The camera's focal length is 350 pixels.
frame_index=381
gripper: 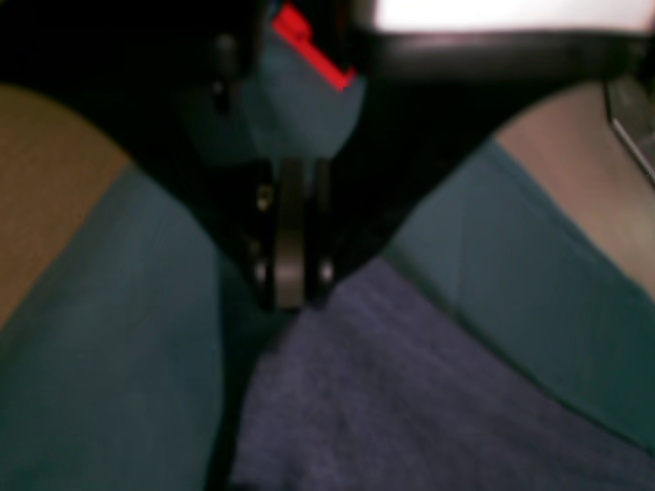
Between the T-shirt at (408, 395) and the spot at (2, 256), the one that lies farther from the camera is the spot at (2, 256).
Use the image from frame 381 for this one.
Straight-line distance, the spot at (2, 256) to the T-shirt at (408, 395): 85.3 cm.
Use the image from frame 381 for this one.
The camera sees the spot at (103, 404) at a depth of 10.7 cm.
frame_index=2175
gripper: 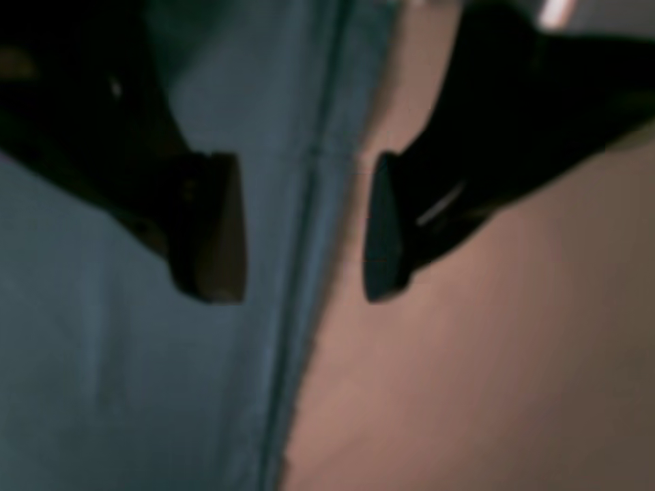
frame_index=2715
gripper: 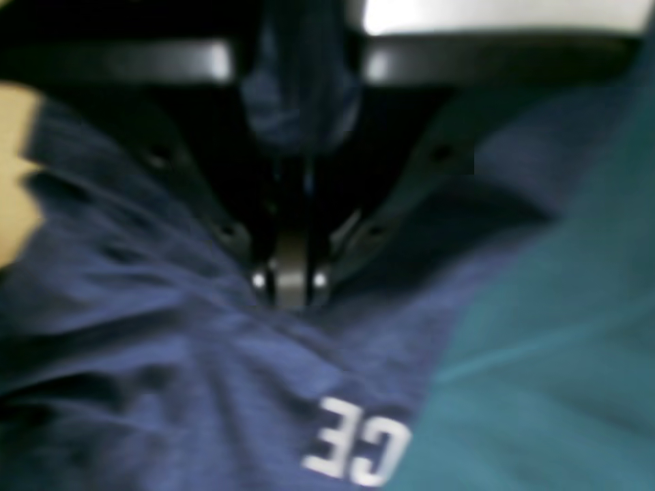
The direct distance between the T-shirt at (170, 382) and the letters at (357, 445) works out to 10.6 cm.
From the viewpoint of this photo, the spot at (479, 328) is 18.6 cm away.
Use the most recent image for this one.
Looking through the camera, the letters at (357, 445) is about 19.9 cm away.
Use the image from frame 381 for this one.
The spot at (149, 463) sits 11.0 cm from the camera.
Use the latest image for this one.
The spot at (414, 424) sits 20.1 cm from the camera.
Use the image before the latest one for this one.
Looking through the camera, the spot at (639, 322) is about 28.8 cm away.
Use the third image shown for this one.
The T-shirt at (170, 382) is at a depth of 18.2 cm.
